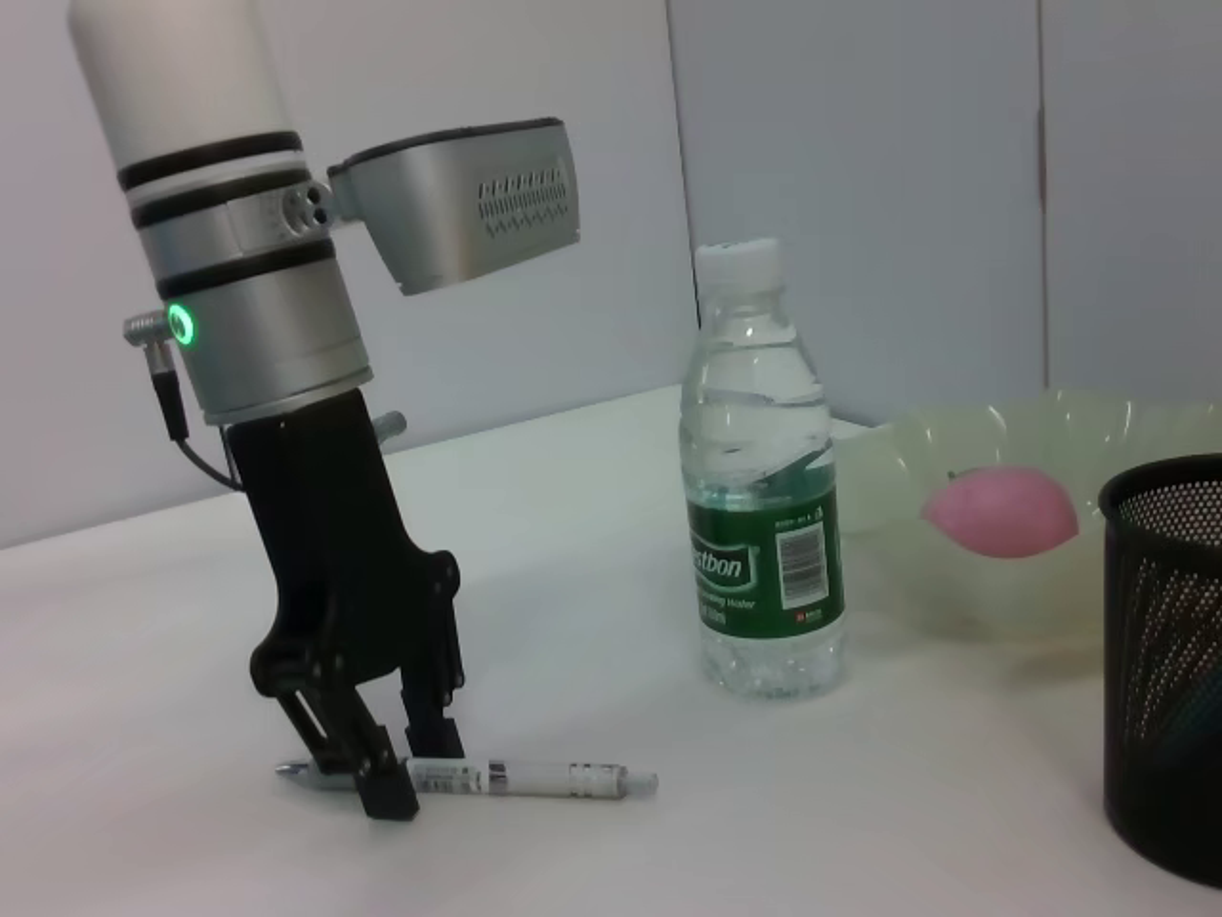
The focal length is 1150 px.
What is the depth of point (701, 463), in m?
0.44
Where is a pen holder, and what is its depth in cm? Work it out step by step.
Location: (1159, 507)
Opposite edges: (1160, 463), (1160, 866)
Apparent size = 866 - 463 = 403 px
Actual size: about 12.0 cm
Distance = focal length * actual size / apparent size = 1150 * 12.0 / 403 = 34.2 cm
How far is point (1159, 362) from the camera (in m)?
0.59
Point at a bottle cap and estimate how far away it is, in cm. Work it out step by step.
Location: (745, 268)
Opposite edges: (698, 274), (779, 263)
Apparent size = sqrt((779 - 698)^2 + (274 - 263)^2) = 82 px
Actual size: about 3.0 cm
Distance = focal length * actual size / apparent size = 1150 * 3.0 / 82 = 42.1 cm
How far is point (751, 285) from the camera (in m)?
0.42
